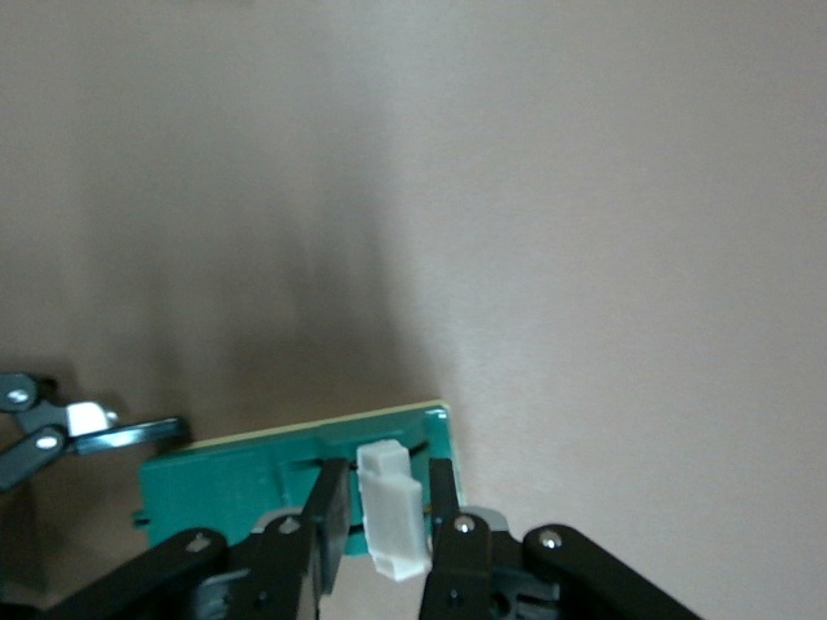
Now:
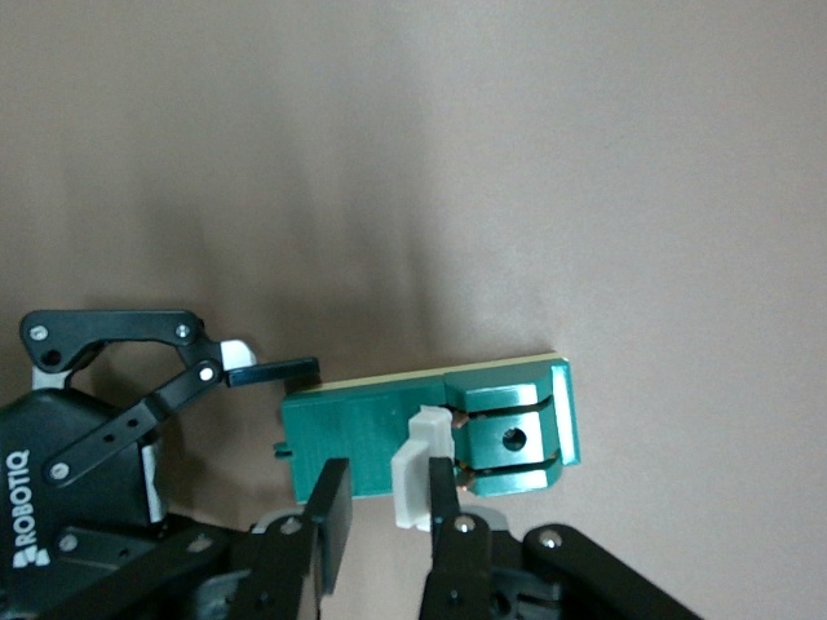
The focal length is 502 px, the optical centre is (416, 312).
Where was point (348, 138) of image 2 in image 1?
[218, 183]
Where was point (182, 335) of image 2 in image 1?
[18, 400]
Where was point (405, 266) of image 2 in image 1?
[281, 313]
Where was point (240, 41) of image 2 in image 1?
[101, 83]
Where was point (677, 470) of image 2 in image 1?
[567, 510]
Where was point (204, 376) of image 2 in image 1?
[45, 445]
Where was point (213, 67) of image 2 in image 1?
[71, 109]
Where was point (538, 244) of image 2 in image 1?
[417, 287]
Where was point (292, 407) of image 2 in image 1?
[151, 471]
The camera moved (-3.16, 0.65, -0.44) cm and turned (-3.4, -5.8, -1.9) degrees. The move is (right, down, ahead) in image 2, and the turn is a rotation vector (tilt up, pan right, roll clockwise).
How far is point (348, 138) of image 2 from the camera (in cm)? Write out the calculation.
Same point in image 1: (218, 183)
Lens distortion: small
With the camera's turn undone = (218, 183) rotated by (3.4, 5.8, 1.9) degrees = (277, 150)
Disparity in x = 277 - 348 = -71 px
Pixels from centre = 277 - 416 = -139 px
Depth = (focal length * move right - pixels from centre * move ahead) / disparity = (502 * (-3.16) - (-139) * (-0.44)) / (-71) = (-1586.32 - 61.16) / (-71) = -1647.48 / (-71) = 23.2 cm
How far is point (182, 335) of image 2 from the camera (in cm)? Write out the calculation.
Same point in image 1: (18, 400)
Lens distortion: small
With the camera's turn undone = (18, 400) rotated by (3.4, 5.8, 1.9) degrees = (95, 353)
Disparity in x = 95 - 182 = -87 px
Pixels from centre = 95 - 416 = -321 px
Depth = (focal length * move right - pixels from centre * move ahead) / disparity = (502 * (-3.16) - (-321) * (-0.44)) / (-87) = (-1586.32 - 141.24) / (-87) = -1727.56 / (-87) = 19.9 cm
